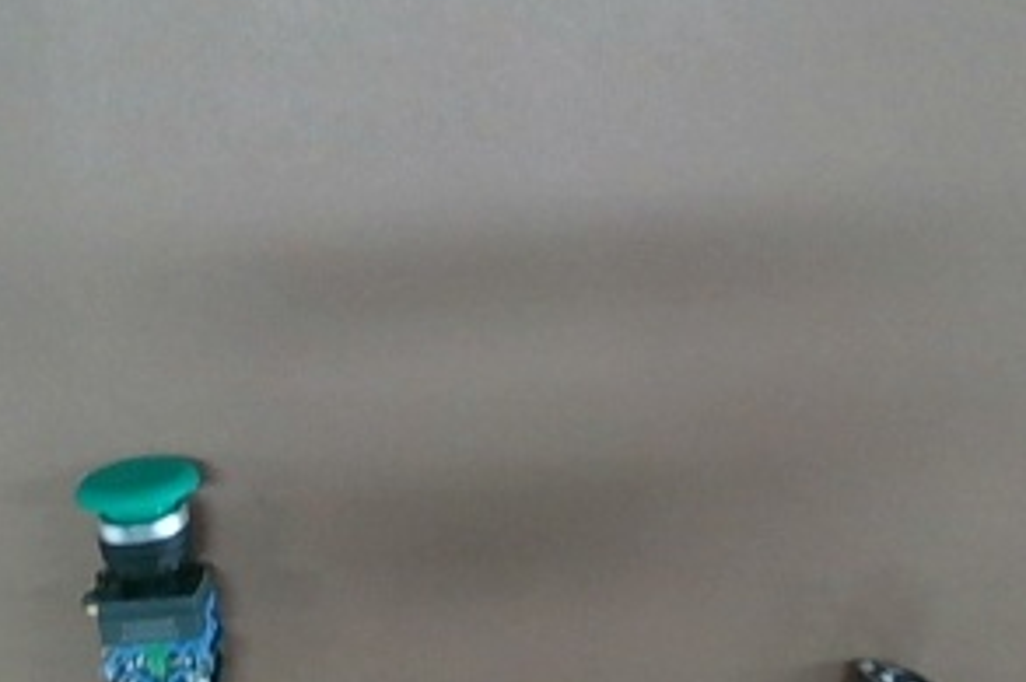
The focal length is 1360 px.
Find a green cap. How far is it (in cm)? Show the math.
Pixel: (138, 491)
Opposite edges: (78, 500), (202, 482)
Size in the image = √((202 − 78)² + (500 − 482)²) = 125 px
True size ≈ 3.8 cm
Depth = focal length × true size / size in the image = 1360 × 3.8 / 125 = 41.3 cm
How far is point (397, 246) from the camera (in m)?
0.431
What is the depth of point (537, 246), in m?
0.432
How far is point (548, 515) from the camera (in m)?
0.452
